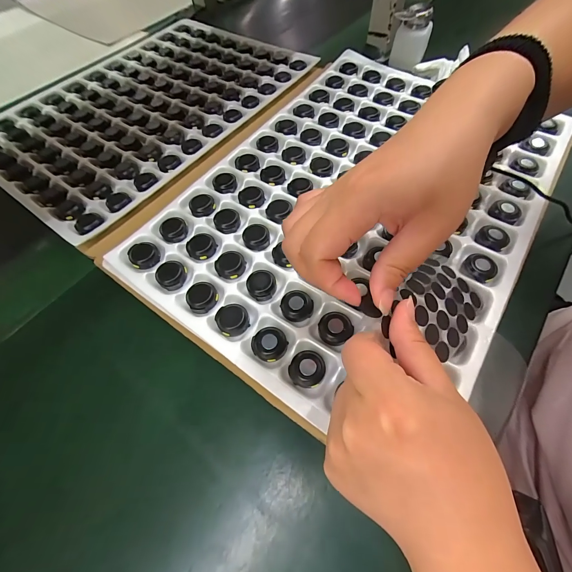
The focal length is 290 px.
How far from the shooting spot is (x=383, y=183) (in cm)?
14.4

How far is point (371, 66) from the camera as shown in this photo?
0.473 meters

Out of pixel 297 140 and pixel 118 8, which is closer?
pixel 297 140

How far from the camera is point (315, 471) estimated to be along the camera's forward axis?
0.227 m

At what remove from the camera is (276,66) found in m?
0.516

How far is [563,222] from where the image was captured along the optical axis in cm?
33.1

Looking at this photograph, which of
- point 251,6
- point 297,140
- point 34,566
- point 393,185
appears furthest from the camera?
point 251,6

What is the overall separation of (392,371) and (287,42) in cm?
92.7

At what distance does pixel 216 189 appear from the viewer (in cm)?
35.2

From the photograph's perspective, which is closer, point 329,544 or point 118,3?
point 329,544

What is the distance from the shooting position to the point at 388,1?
1.499ft

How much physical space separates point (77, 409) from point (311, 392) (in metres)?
0.201

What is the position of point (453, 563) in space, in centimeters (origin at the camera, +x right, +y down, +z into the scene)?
(7.1, 11.8, 12.5)

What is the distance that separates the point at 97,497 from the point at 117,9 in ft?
3.855

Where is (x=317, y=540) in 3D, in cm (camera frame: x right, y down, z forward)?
(2.2, 17.9, 20.6)

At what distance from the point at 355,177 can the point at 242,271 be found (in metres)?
0.176

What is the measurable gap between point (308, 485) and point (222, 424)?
82 millimetres

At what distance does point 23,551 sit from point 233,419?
0.166 m

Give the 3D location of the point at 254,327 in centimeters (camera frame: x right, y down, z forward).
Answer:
(-3.0, 3.9, 27.3)

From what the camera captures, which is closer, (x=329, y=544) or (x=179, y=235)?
(x=329, y=544)

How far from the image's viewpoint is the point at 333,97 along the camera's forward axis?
44.0cm

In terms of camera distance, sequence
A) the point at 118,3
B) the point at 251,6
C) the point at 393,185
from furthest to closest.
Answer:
the point at 118,3 → the point at 251,6 → the point at 393,185

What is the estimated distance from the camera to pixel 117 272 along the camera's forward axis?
0.970 feet
